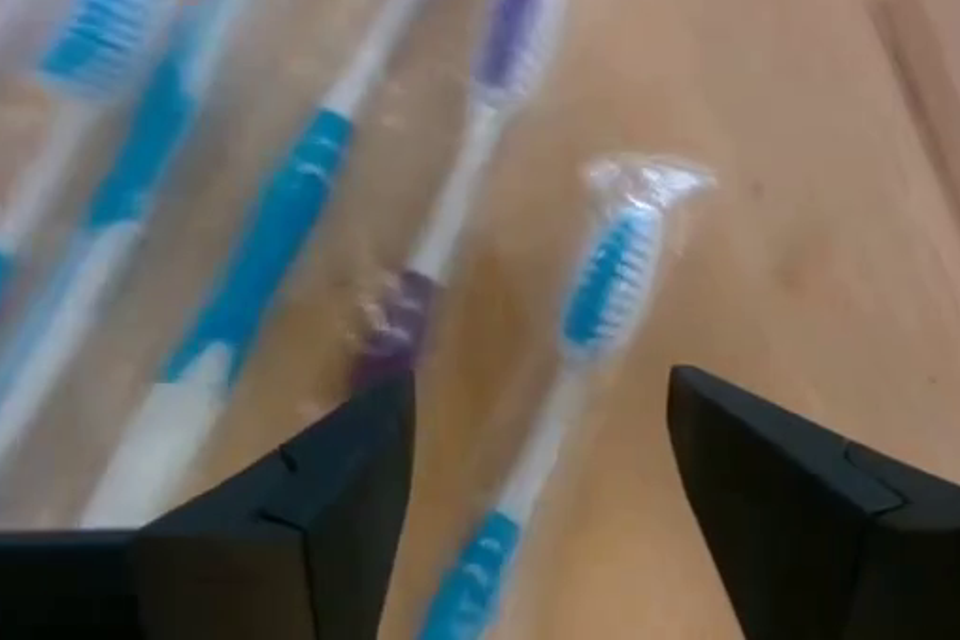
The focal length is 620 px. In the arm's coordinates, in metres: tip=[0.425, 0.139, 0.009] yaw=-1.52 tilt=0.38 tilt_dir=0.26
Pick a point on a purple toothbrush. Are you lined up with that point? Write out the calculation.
Purple toothbrush: pixel (451, 210)
Where the gripper would land: (555, 387)
Offset right in the image ≈ -0.021 m
Offset up in the image ≈ 0.036 m
Image right, in the arm's axes = (cos(yaw), sin(yaw)) = (cos(-1.52), sin(-1.52)) = (0.051, -0.999)
Image up, in the arm's axes = (-sin(yaw), cos(yaw)) = (0.999, 0.051)
Move = offset right × image right + offset up × image up = -0.021 × (0.051, -0.999) + 0.036 × (0.999, 0.051) = (0.035, 0.023) m
New position = tip + move = (0.425, 0.139) + (0.035, 0.023) = (0.460, 0.162) m
Distance to move = √(0.035² + 0.023²) = 0.042 m
Lined up (within 0.02 m)? 0.042 ≥ 0.02, so no
